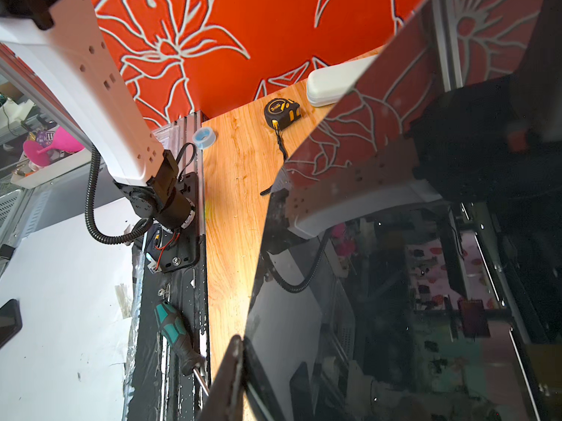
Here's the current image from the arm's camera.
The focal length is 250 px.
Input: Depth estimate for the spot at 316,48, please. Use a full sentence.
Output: From the lens, the spot at 316,48 is about 0.606 m away.
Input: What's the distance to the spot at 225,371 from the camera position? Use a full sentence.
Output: The estimated depth of the spot at 225,371 from the camera is 0.075 m.
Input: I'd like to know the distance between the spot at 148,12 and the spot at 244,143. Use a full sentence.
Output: Going straight from the spot at 148,12 to the spot at 244,143 covers 0.306 m.
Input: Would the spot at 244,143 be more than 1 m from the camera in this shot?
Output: No.
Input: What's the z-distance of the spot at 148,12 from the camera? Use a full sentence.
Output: The z-distance from the camera to the spot at 148,12 is 0.476 m.
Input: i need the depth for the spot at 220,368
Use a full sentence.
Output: The estimated depth of the spot at 220,368 from the camera is 0.076 m.
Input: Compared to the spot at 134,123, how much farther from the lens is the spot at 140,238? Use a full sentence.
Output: How much farther the spot at 140,238 is than the spot at 134,123 from the camera: 0.190 m.
